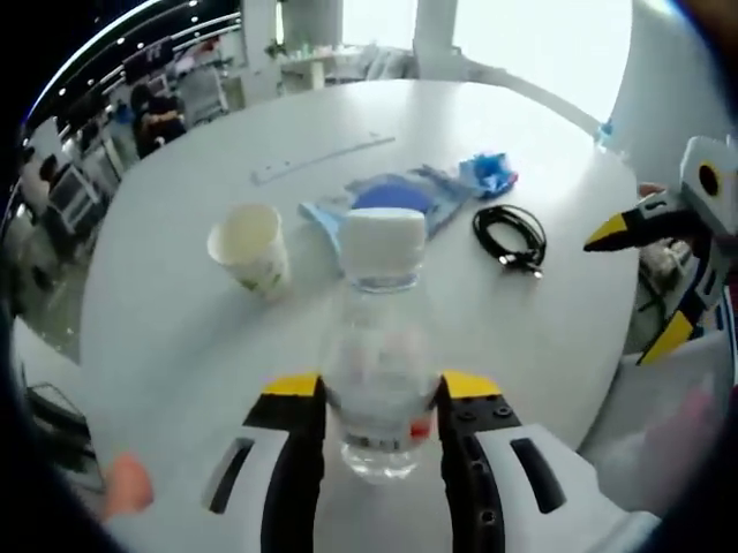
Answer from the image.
In the real scene, the spot at pixel (368, 366) and the table near (174, 334) are separated by 258 mm, point to point.
The spot at pixel (200, 125) has a depth from the camera of 1776 mm.
The spot at pixel (368, 366) is at a depth of 85 mm.
Of the spot at pixel (533, 385) and the spot at pixel (269, 191), the one with the larger depth is the spot at pixel (269, 191).
Straight-line distance, the spot at pixel (269, 191) to the spot at pixel (385, 171): 191 mm.
